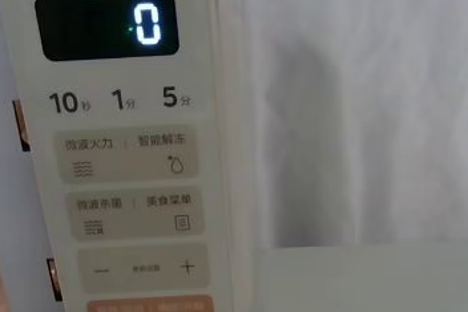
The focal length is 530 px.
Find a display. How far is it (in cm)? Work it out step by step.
Position in the image: (120, 24)
Edges: (38, 28), (175, 21)
Size in the image = √((175 − 38)² + (28 − 21)²) = 137 px
Real size ≈ 5.2 cm
Distance from the camera = focal length × real size ÷ size in the image = 530 × 5.2 ÷ 137 = 20.1 cm
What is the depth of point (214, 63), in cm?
20.7
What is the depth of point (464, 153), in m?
0.571
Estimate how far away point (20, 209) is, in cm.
22.6
